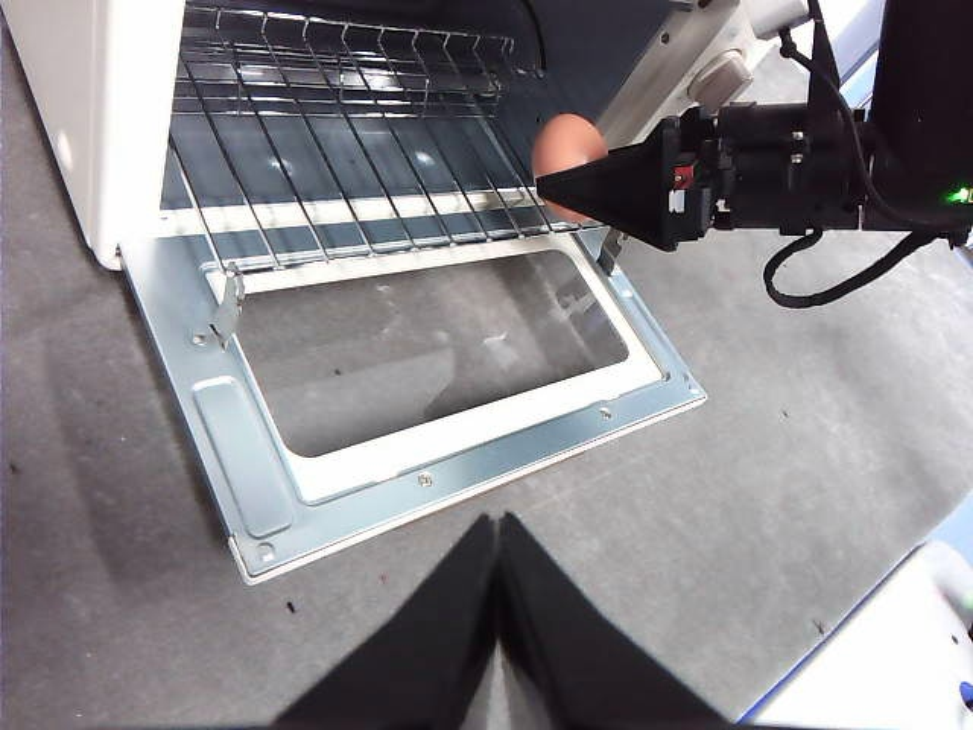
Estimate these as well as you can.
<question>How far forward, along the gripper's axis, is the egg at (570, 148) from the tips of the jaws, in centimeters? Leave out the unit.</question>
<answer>30.1</answer>
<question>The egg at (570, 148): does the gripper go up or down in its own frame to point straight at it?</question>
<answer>up</answer>
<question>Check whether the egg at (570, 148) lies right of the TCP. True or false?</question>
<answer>True.</answer>
